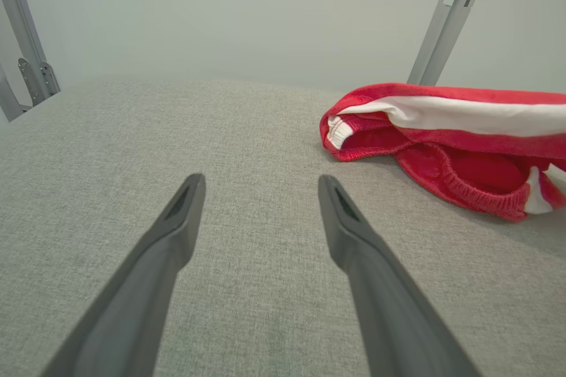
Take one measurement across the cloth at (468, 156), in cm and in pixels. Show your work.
Actual span ≈ 9.3 cm
Endpoints: (465, 208), (473, 89)
Apparent span = √((473 - 465)² + (208 - 89)²) = 119 px
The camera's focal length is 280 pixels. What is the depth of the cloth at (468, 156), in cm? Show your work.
Depth = focal length · actual span / apparent span = 280 · 9.3 / 119 = 21.9 cm
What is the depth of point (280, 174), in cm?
24.7
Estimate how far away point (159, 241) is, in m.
0.075
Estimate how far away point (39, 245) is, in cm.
18.7
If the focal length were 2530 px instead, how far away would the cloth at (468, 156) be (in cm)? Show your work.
Depth = focal length · actual span / apparent span = 2530 · 9.3 / 119 = 197.7 cm
